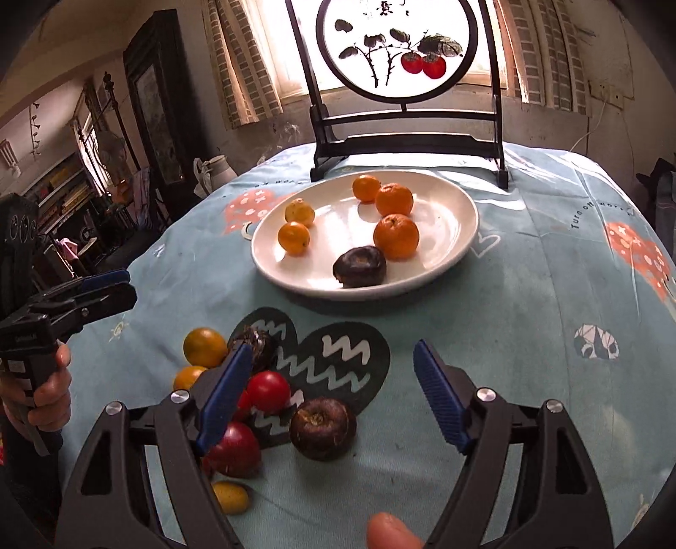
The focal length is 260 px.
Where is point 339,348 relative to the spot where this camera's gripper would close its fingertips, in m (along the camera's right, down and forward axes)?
(0.003, 0.019, 0.064)

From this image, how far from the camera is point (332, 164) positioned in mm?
518

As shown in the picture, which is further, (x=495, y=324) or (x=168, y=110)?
(x=168, y=110)

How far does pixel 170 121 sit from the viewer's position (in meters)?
1.103

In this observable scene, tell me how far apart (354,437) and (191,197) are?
1.730m

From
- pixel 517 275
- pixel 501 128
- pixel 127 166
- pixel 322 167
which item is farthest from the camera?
pixel 127 166

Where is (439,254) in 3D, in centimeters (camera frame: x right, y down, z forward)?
(10.1, -2.0, 23.7)

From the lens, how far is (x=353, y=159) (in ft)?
1.698

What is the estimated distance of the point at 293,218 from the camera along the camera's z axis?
317 mm

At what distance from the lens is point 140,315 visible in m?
0.285

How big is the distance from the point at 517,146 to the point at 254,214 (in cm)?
57.7

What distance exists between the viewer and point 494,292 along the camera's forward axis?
0.636 feet

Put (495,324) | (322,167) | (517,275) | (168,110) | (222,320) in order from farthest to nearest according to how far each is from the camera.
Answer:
1. (168,110)
2. (322,167)
3. (222,320)
4. (517,275)
5. (495,324)

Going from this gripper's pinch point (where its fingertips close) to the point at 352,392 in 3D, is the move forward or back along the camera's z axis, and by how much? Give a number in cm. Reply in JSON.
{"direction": "forward", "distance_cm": 3.7}

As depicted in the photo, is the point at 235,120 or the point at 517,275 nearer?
the point at 517,275

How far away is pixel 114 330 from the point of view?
274 millimetres

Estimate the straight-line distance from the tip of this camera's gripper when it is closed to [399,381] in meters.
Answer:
0.065

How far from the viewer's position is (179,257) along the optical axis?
357 millimetres

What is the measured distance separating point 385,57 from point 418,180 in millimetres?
249

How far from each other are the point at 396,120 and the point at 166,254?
981 millimetres

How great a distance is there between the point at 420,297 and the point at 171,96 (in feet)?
5.475

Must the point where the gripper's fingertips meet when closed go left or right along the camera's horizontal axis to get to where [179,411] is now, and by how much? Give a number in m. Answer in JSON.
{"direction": "left", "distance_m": 0.049}

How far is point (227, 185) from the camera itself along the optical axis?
22.32 inches

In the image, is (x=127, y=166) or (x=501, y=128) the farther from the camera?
(x=127, y=166)

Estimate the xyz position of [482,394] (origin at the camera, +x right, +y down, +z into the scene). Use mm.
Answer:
(49, 39, 69)

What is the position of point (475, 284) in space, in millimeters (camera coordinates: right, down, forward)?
(125, 7, 208)

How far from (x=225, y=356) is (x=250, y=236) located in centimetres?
20.1
